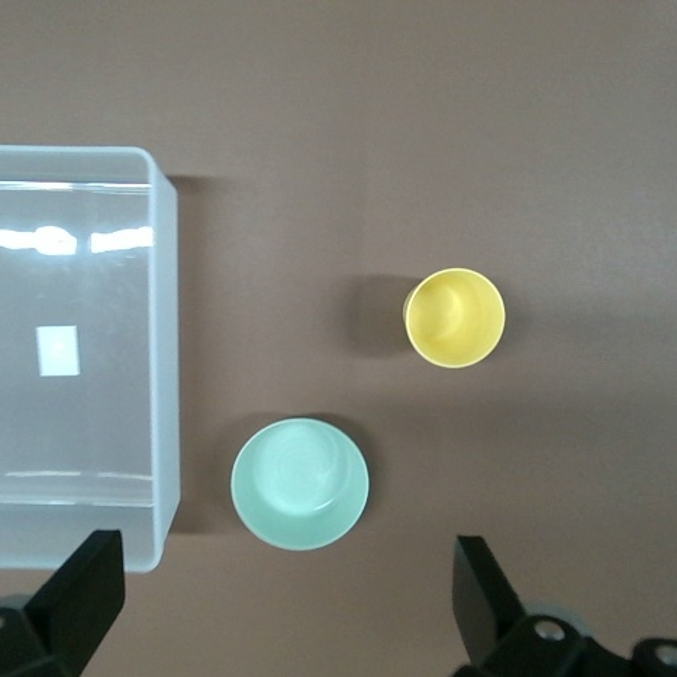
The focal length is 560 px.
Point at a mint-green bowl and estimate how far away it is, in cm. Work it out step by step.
Position in the image: (299, 482)
Edge pixels: (252, 437), (346, 531)
Size in the image = sqrt((346 - 252)^2 + (531 - 437)^2) = 133 px
Actual size ≈ 11.9 cm
Depth = focal length * actual size / size in the image = 560 * 11.9 / 133 = 50.1 cm
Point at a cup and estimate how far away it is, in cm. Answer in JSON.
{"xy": [454, 312], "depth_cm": 51.0}
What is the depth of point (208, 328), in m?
0.514
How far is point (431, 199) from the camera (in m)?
0.501
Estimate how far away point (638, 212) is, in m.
0.506
